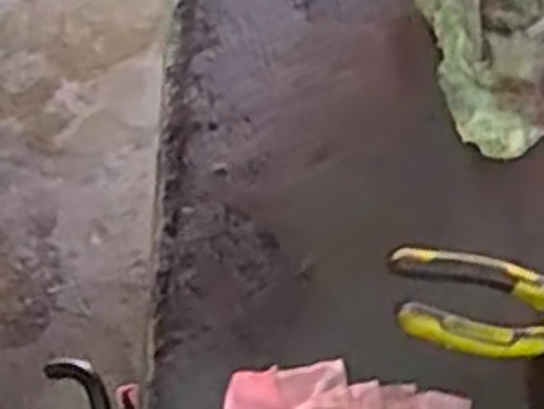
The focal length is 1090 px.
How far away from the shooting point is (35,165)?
163.0 centimetres

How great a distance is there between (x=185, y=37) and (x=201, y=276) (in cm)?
18.1

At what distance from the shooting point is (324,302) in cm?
66.2

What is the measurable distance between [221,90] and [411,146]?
12.8 cm

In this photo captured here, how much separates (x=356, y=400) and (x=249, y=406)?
6.2 centimetres

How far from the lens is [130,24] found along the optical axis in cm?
174.7

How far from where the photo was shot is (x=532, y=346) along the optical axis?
0.618m

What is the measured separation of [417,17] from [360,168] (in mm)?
122

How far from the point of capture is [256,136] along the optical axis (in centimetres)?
69.7

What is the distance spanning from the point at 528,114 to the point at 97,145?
41.65 inches

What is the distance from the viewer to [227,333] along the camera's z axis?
0.643 meters

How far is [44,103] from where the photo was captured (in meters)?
1.679

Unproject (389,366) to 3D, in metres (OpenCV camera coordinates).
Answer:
(0.070, 0.097, 0.647)

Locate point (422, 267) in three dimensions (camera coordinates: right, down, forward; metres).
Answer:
(0.088, 0.037, 0.637)

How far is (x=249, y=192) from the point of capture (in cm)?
67.5

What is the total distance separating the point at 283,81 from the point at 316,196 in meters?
0.087

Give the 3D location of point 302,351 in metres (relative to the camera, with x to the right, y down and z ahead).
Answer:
(0.018, 0.088, 0.649)

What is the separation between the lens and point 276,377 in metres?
0.620
